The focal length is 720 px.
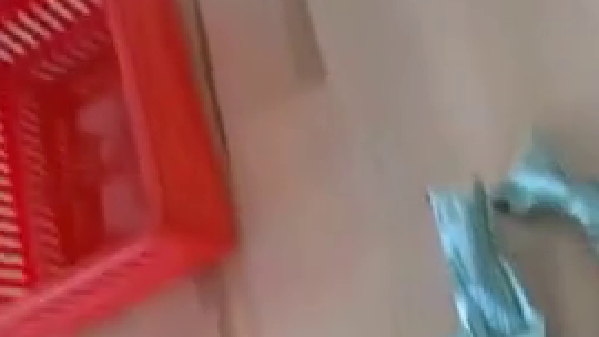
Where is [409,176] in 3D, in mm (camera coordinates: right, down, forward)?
(35, 3, 229)

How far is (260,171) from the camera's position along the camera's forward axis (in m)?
0.259

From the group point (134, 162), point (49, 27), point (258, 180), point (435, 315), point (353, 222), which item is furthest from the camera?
point (49, 27)

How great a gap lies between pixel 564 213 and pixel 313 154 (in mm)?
88

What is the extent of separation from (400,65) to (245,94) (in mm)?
61

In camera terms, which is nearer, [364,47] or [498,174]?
[498,174]

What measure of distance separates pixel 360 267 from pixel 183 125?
75mm

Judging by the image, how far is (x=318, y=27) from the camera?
26.6 cm

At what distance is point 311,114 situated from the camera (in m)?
0.256

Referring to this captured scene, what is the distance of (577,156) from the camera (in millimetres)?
205

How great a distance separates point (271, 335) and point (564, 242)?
99mm

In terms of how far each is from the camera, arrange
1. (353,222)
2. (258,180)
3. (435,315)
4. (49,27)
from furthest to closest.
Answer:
(49,27), (258,180), (353,222), (435,315)

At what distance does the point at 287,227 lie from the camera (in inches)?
9.69

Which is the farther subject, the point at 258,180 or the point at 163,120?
the point at 258,180

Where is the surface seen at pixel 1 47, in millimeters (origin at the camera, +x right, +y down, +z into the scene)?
(-121, -48, 325)

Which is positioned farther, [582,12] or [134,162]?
[134,162]

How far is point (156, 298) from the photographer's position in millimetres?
264

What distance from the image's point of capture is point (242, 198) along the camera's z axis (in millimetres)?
259

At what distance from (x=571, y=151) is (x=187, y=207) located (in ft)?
0.377

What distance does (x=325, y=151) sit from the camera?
248mm

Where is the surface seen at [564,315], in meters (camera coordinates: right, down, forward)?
(0.075, 0.041, 0.192)

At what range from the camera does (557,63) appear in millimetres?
217

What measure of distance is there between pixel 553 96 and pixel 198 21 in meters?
0.145
